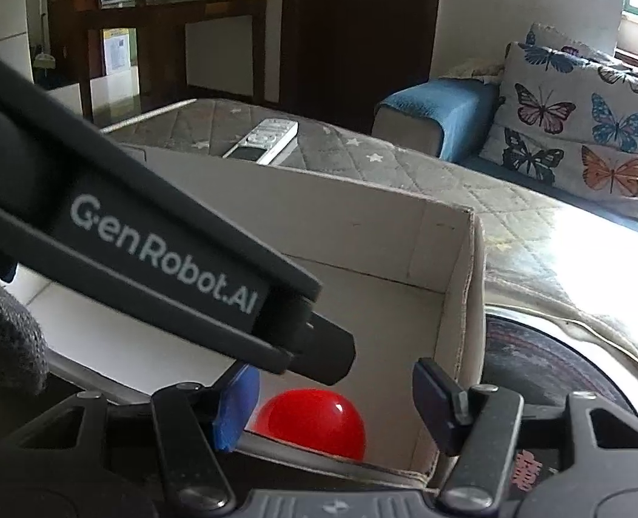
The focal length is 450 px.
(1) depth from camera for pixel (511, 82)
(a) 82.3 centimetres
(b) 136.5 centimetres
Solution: (b) 136.5 centimetres
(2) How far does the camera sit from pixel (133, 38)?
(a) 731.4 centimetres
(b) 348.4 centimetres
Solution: (b) 348.4 centimetres
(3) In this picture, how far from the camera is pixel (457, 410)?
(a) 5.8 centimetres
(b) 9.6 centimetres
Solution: (b) 9.6 centimetres
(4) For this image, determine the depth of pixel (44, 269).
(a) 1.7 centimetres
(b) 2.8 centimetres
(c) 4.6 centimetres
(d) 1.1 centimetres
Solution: (c) 4.6 centimetres
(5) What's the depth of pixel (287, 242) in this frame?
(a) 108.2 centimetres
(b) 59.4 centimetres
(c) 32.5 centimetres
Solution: (c) 32.5 centimetres
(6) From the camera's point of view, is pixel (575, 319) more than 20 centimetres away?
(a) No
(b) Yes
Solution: (b) Yes
